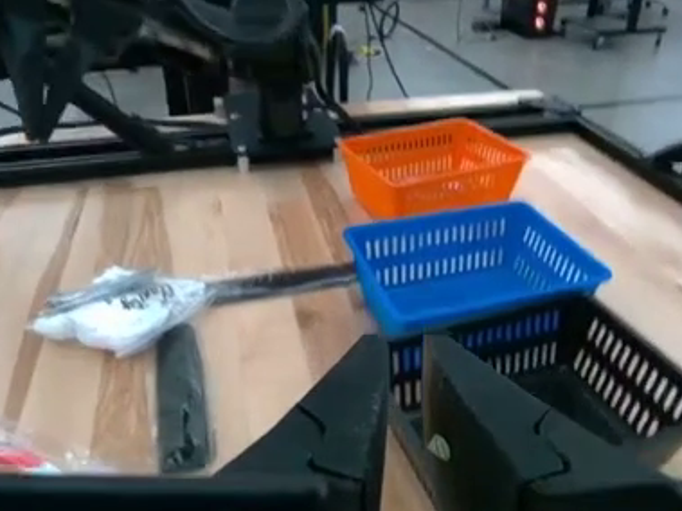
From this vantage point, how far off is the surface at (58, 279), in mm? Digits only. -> 476
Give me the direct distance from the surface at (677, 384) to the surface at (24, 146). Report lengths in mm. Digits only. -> 671
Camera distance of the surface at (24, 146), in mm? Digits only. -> 664
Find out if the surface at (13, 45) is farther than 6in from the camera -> yes
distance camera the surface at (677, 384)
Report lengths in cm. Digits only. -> 30.6
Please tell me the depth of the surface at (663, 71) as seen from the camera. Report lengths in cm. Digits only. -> 381.2
